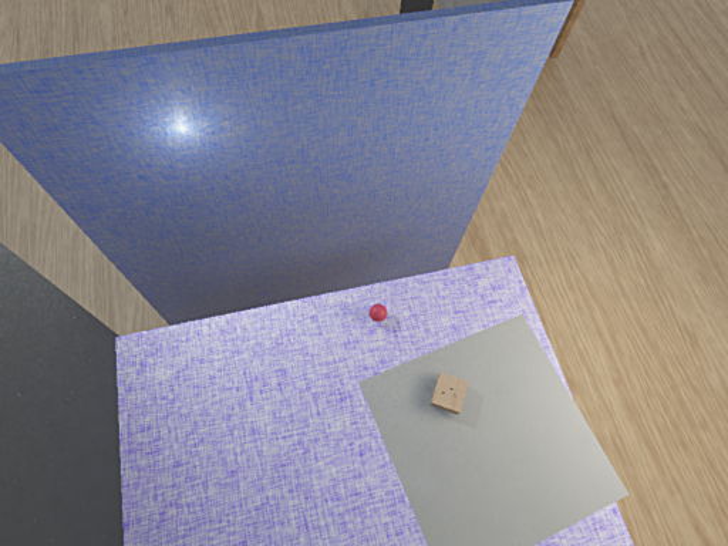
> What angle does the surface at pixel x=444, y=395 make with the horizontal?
about 1 degree
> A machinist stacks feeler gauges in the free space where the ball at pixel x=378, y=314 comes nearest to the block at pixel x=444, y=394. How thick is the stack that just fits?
about 17 cm
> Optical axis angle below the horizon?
about 65 degrees
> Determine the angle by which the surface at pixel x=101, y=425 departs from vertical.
about 0 degrees
